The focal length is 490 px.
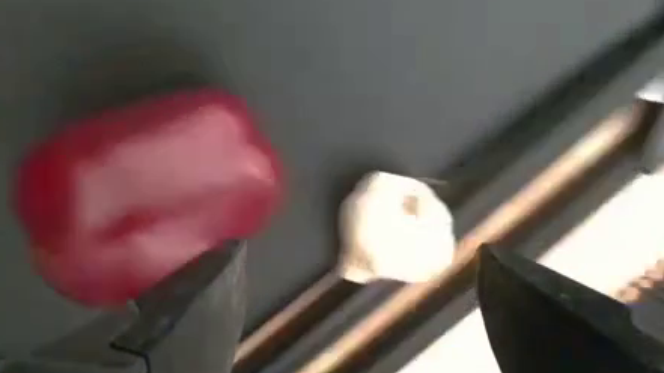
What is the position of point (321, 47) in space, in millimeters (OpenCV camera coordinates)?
(-4, -57, 199)

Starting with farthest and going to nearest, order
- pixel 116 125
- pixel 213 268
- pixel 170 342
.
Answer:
pixel 116 125
pixel 213 268
pixel 170 342

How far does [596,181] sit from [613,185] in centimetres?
1.2

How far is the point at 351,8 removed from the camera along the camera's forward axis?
19.6 centimetres

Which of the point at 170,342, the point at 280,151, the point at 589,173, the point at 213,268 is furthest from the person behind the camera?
the point at 589,173

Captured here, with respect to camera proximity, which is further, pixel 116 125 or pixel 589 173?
pixel 589 173

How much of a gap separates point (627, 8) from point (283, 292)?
22.2 cm

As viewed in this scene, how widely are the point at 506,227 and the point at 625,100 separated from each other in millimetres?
89

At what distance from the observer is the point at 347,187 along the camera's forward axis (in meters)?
0.235

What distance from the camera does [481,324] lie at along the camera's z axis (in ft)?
0.988

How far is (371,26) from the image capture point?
0.662 ft

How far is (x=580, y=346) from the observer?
71 mm

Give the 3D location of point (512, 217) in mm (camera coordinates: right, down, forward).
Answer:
(102, 17, 276)

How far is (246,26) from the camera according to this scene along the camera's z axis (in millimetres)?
186

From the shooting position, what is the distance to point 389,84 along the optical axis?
0.712 feet

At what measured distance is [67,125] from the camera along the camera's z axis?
181mm

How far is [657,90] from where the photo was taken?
0.829ft

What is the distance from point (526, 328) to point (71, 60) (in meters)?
0.169

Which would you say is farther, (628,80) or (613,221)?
(613,221)

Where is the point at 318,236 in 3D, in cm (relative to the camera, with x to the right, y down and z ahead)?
(-0.7, 2.5, 24.3)

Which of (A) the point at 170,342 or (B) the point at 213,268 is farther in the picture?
(B) the point at 213,268

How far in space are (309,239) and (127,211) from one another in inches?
4.37

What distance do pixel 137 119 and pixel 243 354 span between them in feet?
0.508
